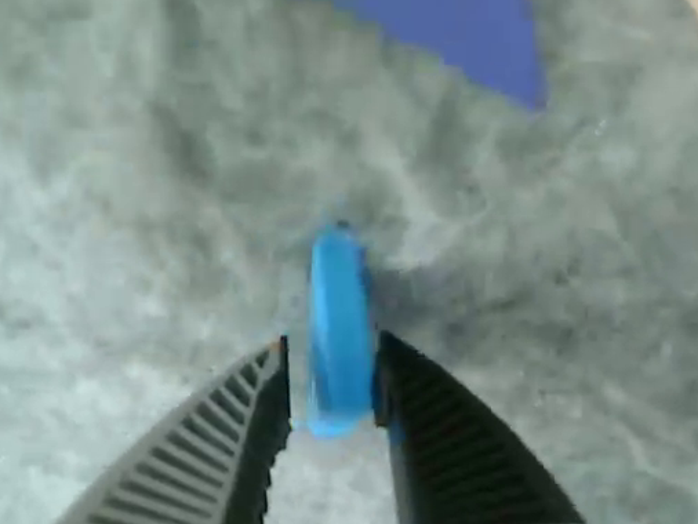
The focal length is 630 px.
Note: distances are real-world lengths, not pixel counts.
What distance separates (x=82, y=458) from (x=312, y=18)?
0.098 meters

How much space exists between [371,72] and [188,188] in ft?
0.117

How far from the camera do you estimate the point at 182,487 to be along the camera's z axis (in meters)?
0.084

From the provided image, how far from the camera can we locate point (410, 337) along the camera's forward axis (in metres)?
0.117

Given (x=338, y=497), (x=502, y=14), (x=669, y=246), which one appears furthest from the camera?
(x=338, y=497)

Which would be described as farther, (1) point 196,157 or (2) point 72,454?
(2) point 72,454

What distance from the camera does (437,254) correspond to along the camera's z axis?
11.0cm

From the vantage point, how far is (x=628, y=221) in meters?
0.108

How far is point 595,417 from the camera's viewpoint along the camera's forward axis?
0.411 feet

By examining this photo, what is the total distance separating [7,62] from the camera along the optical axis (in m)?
0.097

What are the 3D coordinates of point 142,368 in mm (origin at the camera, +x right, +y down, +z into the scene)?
(-40, 21, 120)

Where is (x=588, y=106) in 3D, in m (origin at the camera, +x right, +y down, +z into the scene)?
(0.038, -0.024, 0.100)

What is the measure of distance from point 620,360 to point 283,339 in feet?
0.210

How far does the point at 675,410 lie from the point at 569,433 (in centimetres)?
2.1

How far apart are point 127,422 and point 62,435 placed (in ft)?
0.046

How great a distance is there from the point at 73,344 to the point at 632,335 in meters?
0.105

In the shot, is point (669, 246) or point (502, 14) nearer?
point (502, 14)

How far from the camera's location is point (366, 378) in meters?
0.106

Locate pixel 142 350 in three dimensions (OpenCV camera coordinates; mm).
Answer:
(-39, 17, 118)

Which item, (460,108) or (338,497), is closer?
(460,108)

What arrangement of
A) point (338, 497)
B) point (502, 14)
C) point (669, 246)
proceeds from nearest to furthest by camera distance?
point (502, 14) → point (669, 246) → point (338, 497)

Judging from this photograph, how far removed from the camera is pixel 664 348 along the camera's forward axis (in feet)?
0.390

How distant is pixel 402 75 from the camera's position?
98 mm
